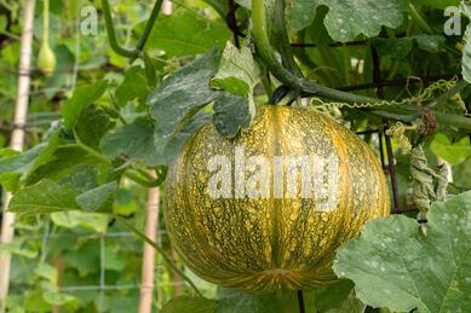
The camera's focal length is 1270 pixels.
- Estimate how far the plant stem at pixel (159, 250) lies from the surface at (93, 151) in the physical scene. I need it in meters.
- Approx. 0.15 metres
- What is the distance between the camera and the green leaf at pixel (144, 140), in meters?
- Approx. 1.52 metres
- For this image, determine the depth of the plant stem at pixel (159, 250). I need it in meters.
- Approx. 1.56 metres
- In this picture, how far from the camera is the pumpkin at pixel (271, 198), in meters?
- Approx. 1.26 metres
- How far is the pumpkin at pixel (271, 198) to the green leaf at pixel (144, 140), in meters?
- Approx. 0.31 metres
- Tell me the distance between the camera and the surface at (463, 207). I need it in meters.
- Approx. 1.21 metres
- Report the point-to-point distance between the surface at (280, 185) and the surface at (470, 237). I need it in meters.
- Approx. 0.19 metres
